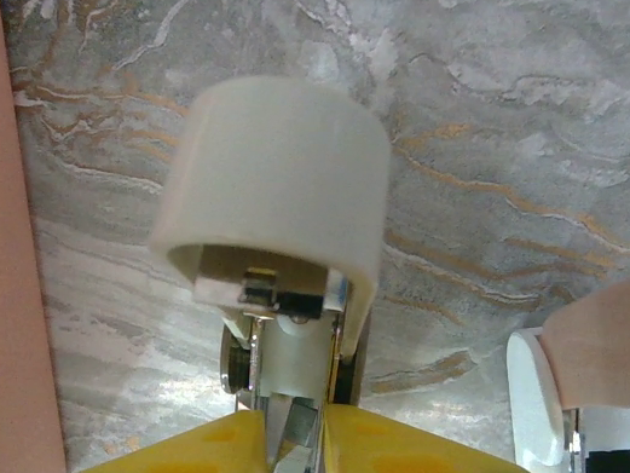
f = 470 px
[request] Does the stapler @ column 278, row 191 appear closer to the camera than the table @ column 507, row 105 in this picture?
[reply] yes
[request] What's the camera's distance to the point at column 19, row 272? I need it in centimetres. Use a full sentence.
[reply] The point at column 19, row 272 appears at a camera distance of 10.5 cm.
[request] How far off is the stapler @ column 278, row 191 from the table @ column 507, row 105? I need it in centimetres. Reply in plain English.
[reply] Straight-line distance, the table @ column 507, row 105 to the stapler @ column 278, row 191: 7.0 cm.
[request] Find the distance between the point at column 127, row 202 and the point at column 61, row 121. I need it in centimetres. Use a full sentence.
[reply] The actual distance between the point at column 127, row 202 and the point at column 61, row 121 is close to 2.5 cm.
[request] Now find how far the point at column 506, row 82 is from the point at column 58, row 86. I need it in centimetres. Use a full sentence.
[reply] The point at column 58, row 86 and the point at column 506, row 82 are 10.0 cm apart.
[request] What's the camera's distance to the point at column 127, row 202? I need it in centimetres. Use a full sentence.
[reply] The z-distance from the camera to the point at column 127, row 202 is 11.1 cm.
